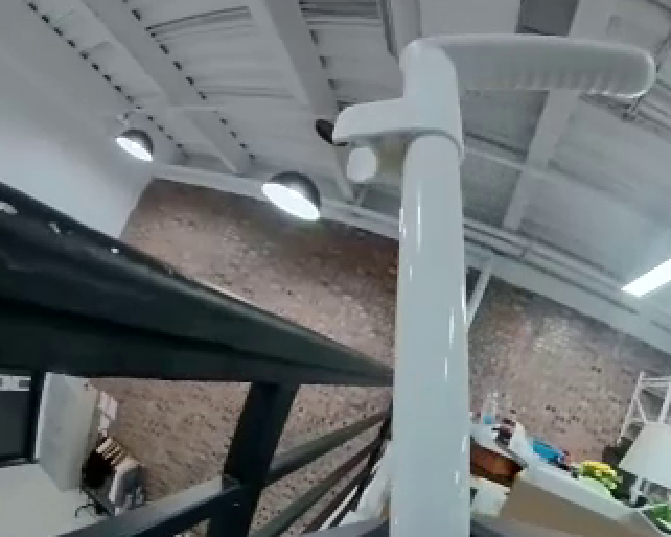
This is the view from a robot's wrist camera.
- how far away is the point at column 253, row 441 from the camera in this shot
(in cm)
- Depth: 38.2cm.
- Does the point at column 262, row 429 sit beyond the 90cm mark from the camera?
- no
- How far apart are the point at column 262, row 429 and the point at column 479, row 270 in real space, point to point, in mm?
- That's roughly 3336mm.
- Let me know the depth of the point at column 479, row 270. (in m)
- The camera is 3.273m from the point at column 479, row 270.
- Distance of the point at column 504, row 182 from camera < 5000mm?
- yes
